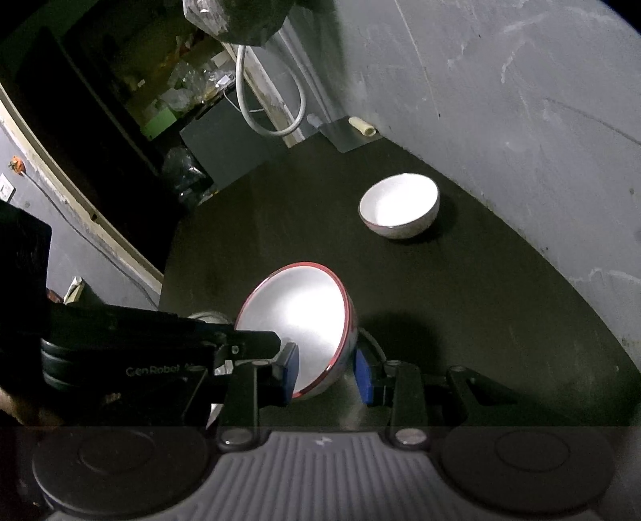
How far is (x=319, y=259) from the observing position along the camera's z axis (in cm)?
34.6

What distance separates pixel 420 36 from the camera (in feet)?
0.644

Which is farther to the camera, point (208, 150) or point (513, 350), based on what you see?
point (208, 150)

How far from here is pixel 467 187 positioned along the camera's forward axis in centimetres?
30.4

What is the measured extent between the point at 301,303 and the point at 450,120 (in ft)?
0.790

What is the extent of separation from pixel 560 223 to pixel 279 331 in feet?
0.747

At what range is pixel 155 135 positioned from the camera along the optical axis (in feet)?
5.184

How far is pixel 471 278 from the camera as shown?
0.792 ft

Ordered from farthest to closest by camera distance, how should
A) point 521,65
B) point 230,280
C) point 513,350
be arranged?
point 230,280 → point 513,350 → point 521,65

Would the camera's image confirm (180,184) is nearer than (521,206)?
No

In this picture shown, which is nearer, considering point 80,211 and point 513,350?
point 513,350

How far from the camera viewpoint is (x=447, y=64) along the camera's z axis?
19.5 cm

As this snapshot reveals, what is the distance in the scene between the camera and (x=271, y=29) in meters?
0.400

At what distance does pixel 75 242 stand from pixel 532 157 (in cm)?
122.4

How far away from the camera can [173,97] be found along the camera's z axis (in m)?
1.520

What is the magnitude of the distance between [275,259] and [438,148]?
0.251m

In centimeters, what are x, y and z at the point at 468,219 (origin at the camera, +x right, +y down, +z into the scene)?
(15.3, -6.2, 28.1)

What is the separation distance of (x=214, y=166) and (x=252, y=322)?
117.6 centimetres

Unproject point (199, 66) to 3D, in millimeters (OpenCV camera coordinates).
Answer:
(-817, -1401, 1467)

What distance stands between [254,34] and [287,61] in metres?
0.314

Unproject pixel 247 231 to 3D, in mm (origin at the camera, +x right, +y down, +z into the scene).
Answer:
(-122, -76, 464)

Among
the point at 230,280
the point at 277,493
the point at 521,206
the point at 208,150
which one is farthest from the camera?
the point at 208,150

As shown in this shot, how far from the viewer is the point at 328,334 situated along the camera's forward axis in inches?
6.71
